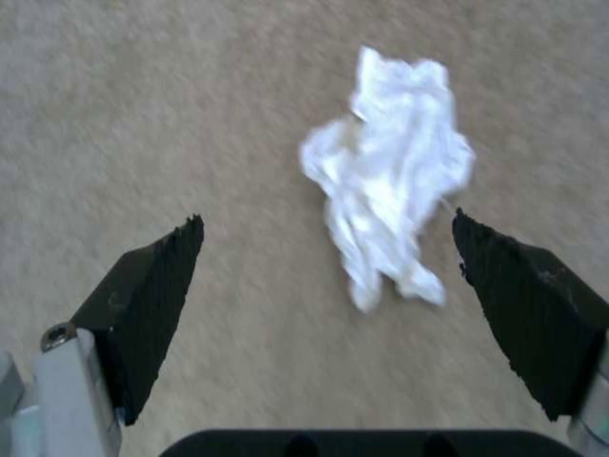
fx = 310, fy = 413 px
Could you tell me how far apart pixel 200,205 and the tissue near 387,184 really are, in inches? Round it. 5 in
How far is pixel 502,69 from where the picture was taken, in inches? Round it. 9 in
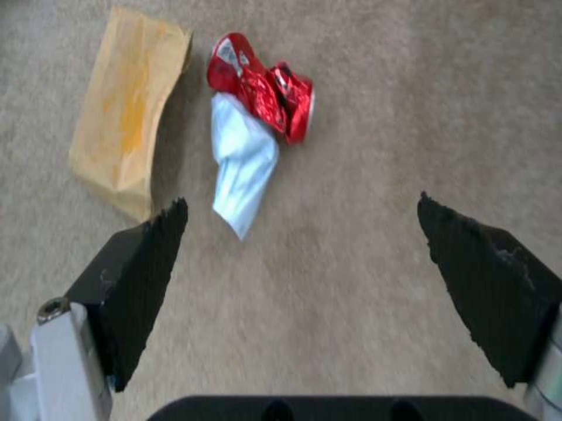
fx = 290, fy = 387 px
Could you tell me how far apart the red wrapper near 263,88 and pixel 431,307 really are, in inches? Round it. 10 in
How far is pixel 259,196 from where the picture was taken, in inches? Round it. 12 in
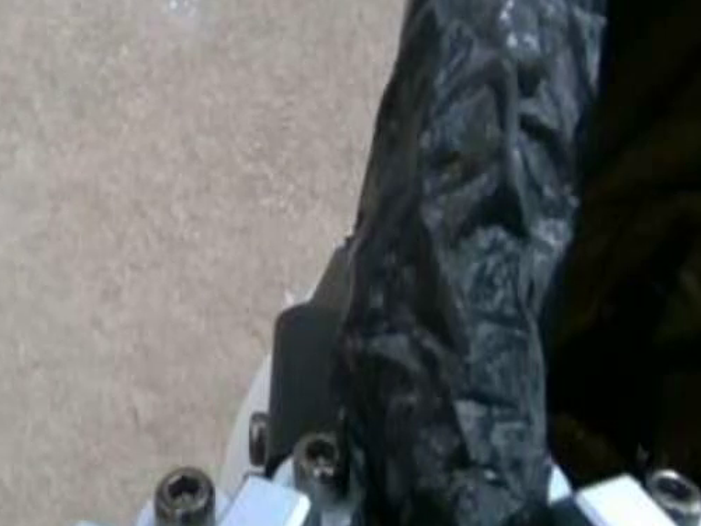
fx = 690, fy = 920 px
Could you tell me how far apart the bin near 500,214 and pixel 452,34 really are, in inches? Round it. 1 in
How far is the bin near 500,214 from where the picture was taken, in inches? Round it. 4 in
